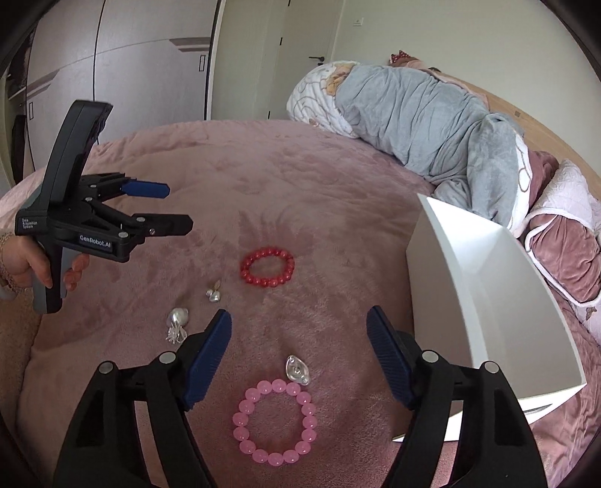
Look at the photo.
the spot at (193, 352) camera distance - 3 inches.
camera-to-spot at (412, 81) distance - 25 inches.
closer: the spot at (207, 429) or the spot at (326, 231) - The spot at (207, 429).
